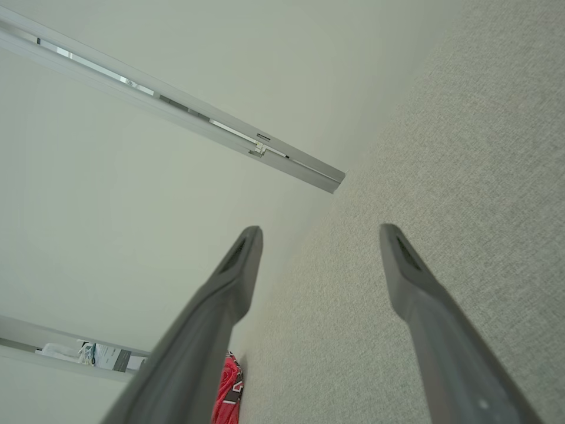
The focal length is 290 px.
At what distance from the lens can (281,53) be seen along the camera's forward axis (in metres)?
0.63

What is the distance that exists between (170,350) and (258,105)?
2.275 ft

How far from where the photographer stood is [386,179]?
31.0 centimetres

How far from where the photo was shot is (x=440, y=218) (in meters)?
0.21

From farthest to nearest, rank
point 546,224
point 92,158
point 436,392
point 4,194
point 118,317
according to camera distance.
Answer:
point 118,317, point 4,194, point 92,158, point 546,224, point 436,392

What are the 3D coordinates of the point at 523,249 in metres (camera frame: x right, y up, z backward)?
(0.134, -0.021, -0.147)

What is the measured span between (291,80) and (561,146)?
23.46 inches

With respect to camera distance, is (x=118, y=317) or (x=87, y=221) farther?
(x=118, y=317)

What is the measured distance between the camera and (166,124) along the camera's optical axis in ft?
2.43

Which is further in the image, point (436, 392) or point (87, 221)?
point (87, 221)

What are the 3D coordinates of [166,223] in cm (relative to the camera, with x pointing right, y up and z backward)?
(-34.0, -3.5, -89.6)

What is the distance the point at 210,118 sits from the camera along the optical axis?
2.380 ft

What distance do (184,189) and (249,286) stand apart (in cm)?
79.1

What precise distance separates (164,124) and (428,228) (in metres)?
0.70

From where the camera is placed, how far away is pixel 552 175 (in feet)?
0.48

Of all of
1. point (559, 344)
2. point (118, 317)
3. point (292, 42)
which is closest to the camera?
point (559, 344)

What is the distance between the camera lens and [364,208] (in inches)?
13.07

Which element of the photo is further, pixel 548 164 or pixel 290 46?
pixel 290 46

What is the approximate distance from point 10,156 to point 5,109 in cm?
13.0

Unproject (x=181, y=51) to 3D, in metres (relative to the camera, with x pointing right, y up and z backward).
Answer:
(-0.218, 0.348, -0.645)

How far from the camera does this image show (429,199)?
0.759ft

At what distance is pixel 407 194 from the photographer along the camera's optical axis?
0.860 feet

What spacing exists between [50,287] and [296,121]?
102.3 centimetres
